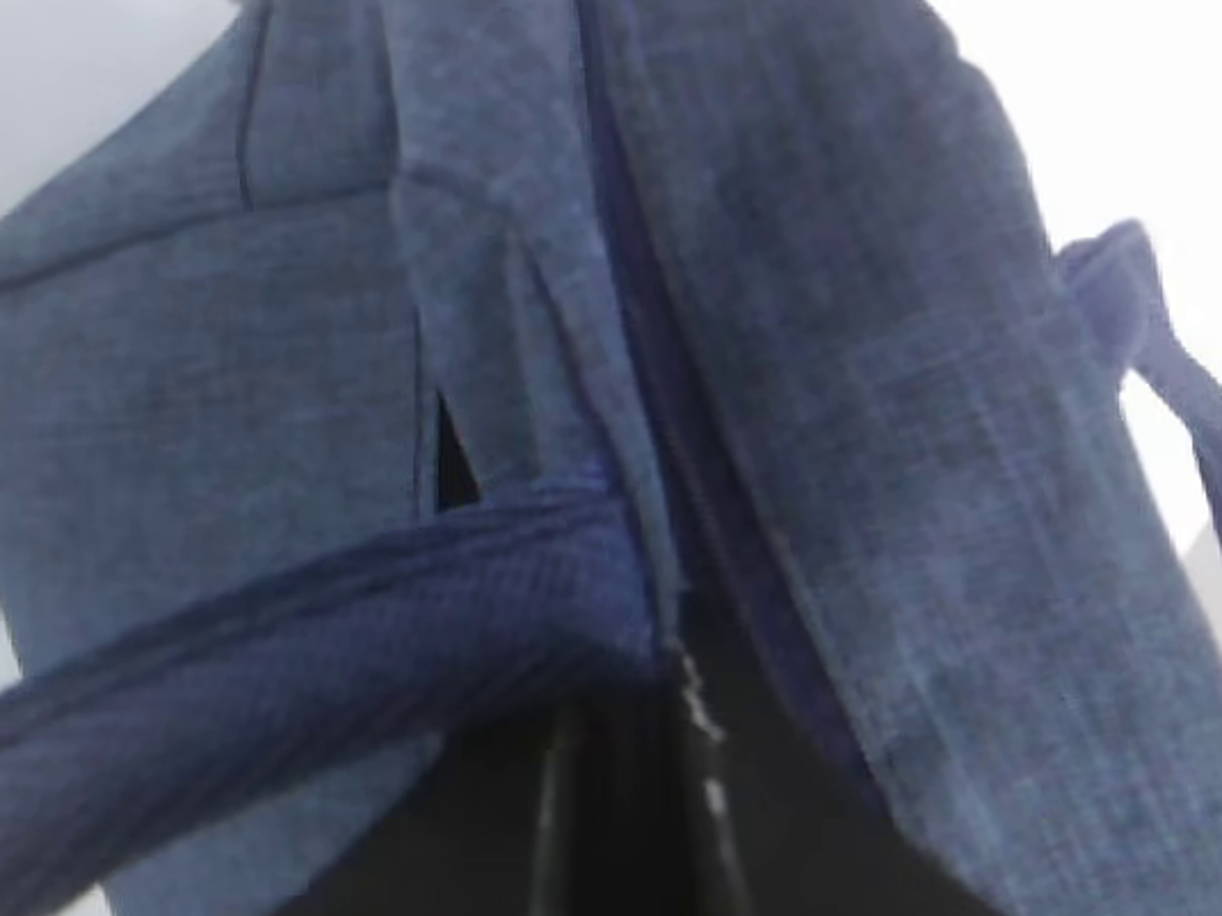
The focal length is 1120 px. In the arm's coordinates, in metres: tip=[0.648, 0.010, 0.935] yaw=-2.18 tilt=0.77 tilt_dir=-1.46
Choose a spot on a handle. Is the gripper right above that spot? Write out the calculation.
Handle: pixel (215, 720)
Where the gripper would land: (166, 583)
Error right in the image ≈ -0.046 m (measured in the arm's xy plane; from this camera angle, the point appears right of the landing spot)
Error up in the image ≈ 0.002 m
Image right, in the arm's axes = (cos(yaw), sin(yaw)) = (cos(-2.18), sin(-2.18)) = (-0.572, -0.820)
Image up, in the arm's axes = (-sin(yaw), cos(yaw)) = (0.820, -0.572)
Move = error right × image right + error up × image up = -0.046 × (-0.572, -0.820) + 0.002 × (0.820, -0.572) = (0.028, 0.037) m
Target = tip + move = (0.648, 0.010) + (0.028, 0.037) = (0.676, 0.047) m
Length of the move = √(0.028² + 0.037²) = 0.046 m
Lined up (within 0.02 m)? 0.046 ≥ 0.02, so no
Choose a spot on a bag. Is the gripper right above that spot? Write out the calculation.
Bag: pixel (830, 284)
Where the gripper would land: (166, 583)
Error right in the image ≈ 0.017 m
Error up in the image ≈ 0.044 m
Image right, in the arm's axes = (cos(yaw), sin(yaw)) = (cos(-2.18), sin(-2.18)) = (-0.572, -0.820)
Image up, in the arm's axes = (-sin(yaw), cos(yaw)) = (0.820, -0.572)
Move = error right × image right + error up × image up = 0.017 × (-0.572, -0.820) + 0.044 × (0.820, -0.572) = (0.026, -0.039) m
Target = tip + move = (0.648, 0.010) + (0.026, -0.039) = (0.674, -0.029) m
Length of the move = √(0.026² + (-0.039)²) = 0.047 m
Lined up (within 0.02 m)? 0.047 ≥ 0.02, so no
